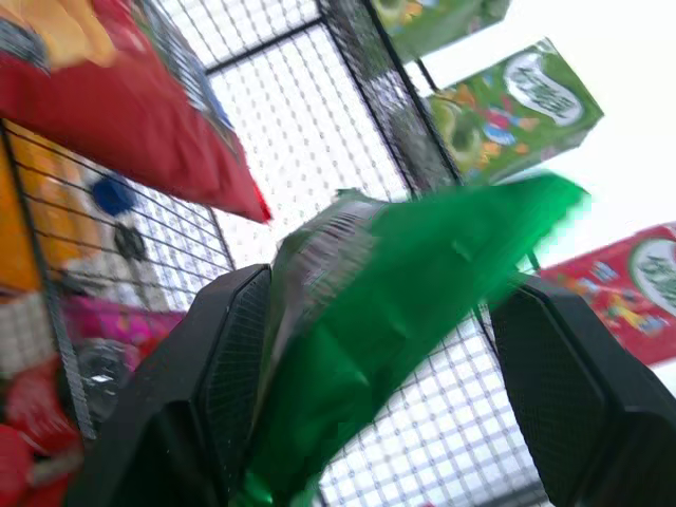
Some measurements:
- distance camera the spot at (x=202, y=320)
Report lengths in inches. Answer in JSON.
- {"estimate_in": 2.9}
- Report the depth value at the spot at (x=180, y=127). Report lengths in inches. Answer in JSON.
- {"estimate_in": 7.2}
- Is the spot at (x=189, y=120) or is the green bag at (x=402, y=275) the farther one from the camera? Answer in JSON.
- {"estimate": "spot at (x=189, y=120)"}
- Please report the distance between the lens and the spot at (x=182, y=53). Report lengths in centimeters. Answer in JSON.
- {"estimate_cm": 21.0}
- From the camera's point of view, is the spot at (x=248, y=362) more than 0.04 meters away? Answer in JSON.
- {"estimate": true}
